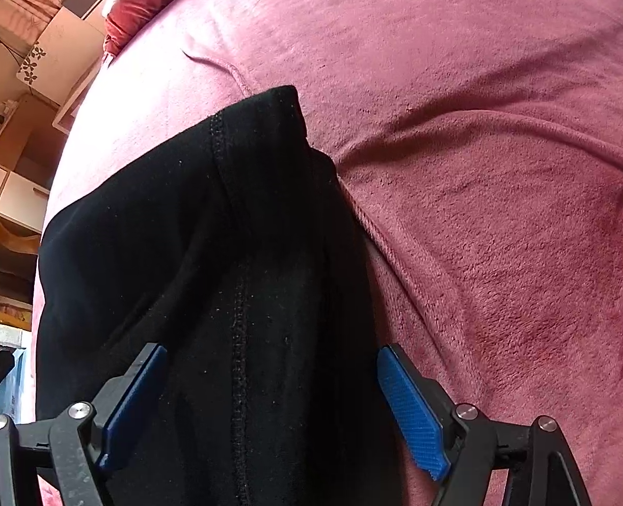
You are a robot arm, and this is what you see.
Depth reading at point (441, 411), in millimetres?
Around 74 mm
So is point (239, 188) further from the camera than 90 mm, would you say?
Yep
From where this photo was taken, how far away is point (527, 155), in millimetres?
Around 129 mm
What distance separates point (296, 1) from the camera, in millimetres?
Around 273 mm
